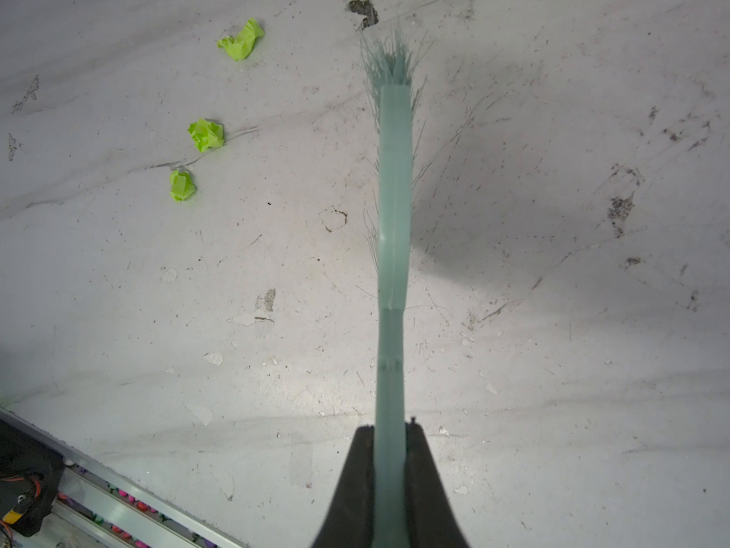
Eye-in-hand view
sensor-to-pixel 488,376 distance: 22.6cm
deeper object, pixel 236,329 vs pixel 435,400: pixel 236,329
direct distance pixel 522,443–pixel 705,313: 14.9cm
3D distance between pixel 363,404 and pixel 488,376: 9.9cm
pixel 705,313 camera range: 19.3cm
pixel 490,349 distance from viewpoint: 22.6cm
